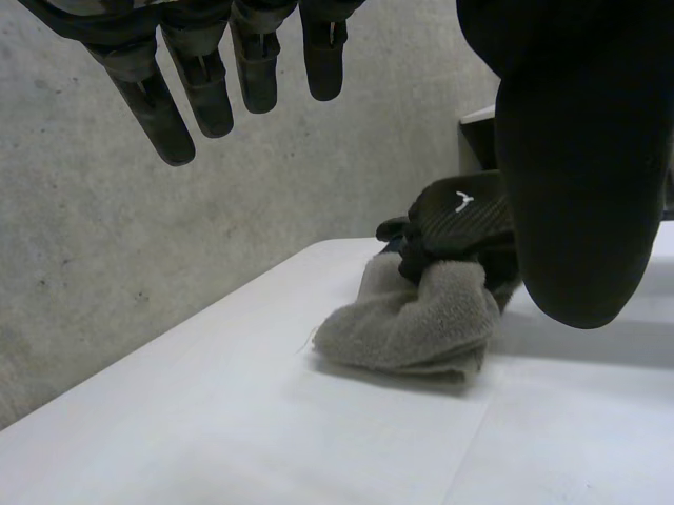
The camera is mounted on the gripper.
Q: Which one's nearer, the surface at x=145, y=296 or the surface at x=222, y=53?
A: The surface at x=145, y=296
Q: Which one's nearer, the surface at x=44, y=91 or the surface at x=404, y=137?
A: The surface at x=44, y=91
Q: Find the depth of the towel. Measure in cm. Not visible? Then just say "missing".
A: 39.0cm
